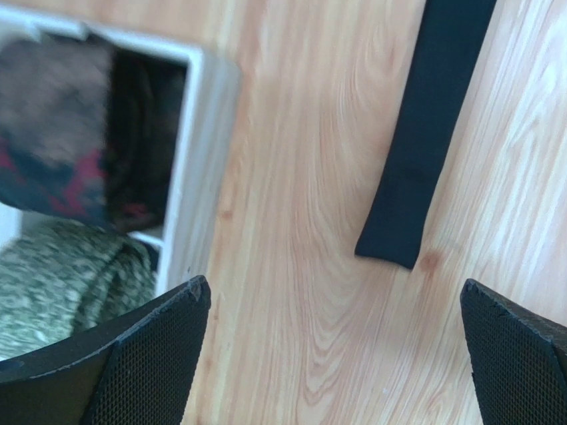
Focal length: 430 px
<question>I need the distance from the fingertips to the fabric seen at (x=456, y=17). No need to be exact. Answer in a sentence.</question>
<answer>The distance from the fingertips to the fabric seen at (x=456, y=17) is 7 in.</answer>
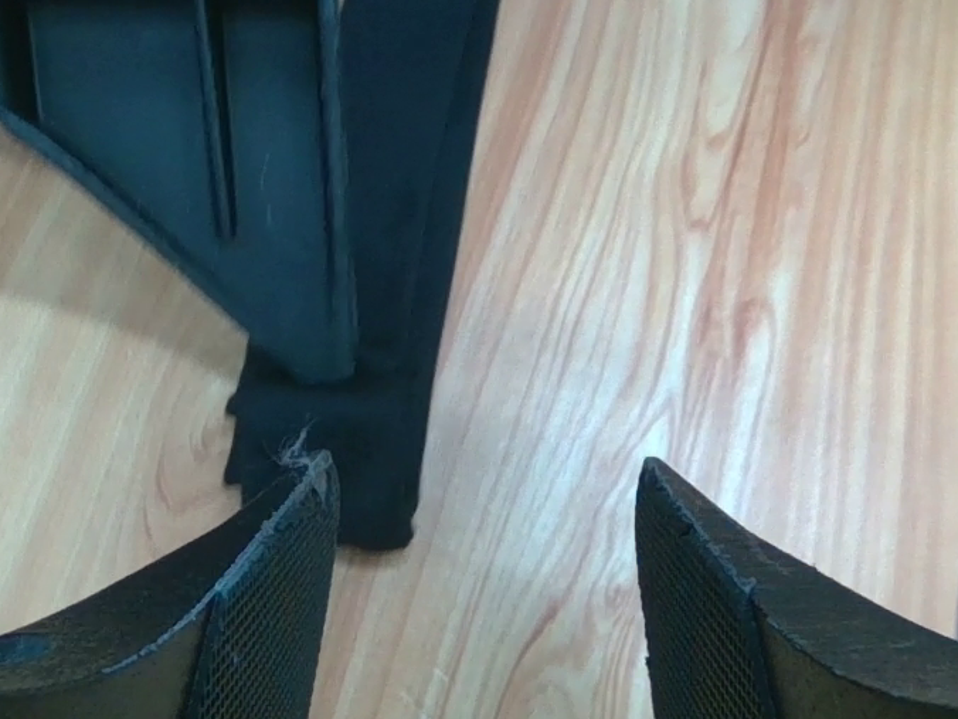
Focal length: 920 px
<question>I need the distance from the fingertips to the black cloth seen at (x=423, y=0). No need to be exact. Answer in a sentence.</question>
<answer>The distance from the fingertips to the black cloth seen at (x=423, y=0) is 6 in.</answer>
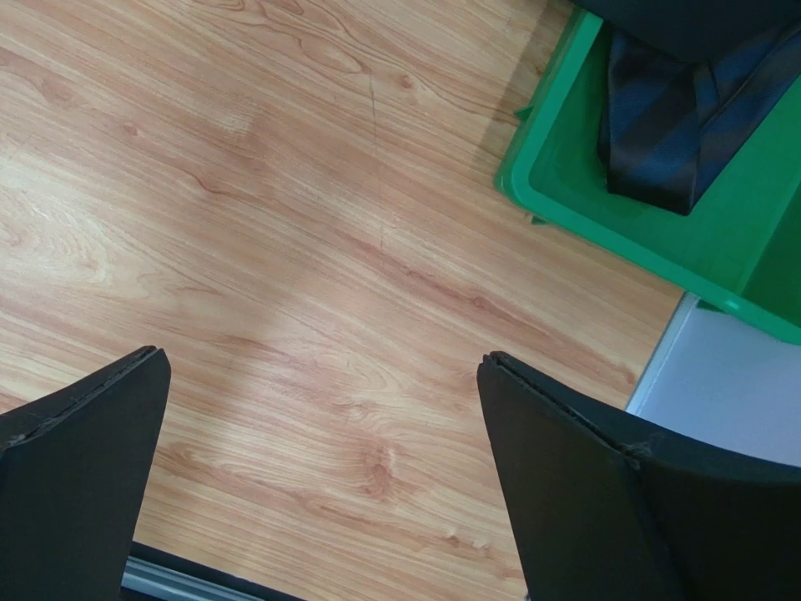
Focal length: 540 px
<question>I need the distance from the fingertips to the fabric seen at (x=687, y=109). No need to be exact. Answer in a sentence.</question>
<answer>The distance from the fingertips to the fabric seen at (x=687, y=109) is 13 in.</answer>
